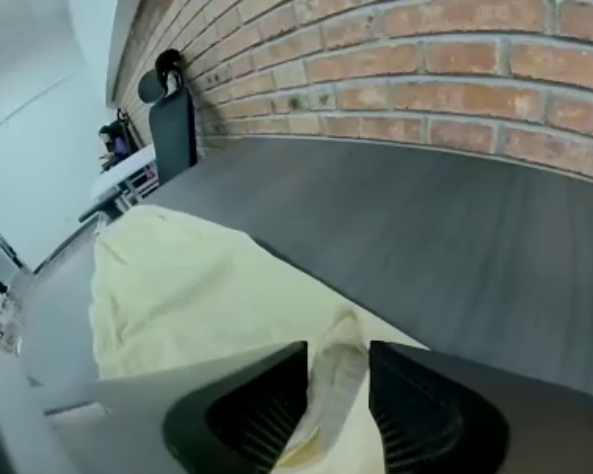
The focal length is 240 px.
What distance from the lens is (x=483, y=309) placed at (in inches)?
5.79

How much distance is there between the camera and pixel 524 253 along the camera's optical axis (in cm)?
16.0

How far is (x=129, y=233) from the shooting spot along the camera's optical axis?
48.0 cm

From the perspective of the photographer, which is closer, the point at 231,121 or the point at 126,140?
the point at 231,121

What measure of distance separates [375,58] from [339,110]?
0.135 meters

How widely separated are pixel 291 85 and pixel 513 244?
1.720 feet

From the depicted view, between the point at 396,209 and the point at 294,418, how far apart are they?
0.799ft

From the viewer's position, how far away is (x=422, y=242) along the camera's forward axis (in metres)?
0.218

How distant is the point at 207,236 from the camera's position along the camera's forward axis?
35.4cm

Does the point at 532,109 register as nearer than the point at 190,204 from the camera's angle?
Yes

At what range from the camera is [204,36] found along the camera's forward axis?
58.5 centimetres

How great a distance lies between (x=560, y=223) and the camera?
0.159 m

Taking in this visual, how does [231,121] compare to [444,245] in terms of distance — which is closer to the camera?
[444,245]

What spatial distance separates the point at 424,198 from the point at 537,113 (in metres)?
0.204

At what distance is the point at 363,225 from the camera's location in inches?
10.51

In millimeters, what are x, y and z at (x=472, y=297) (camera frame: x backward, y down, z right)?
(-158, 52, 142)

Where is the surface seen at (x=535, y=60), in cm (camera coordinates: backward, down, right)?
(-15.4, -21.8, 28.0)

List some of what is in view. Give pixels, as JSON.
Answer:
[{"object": "brick wall", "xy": [548, 21]}]
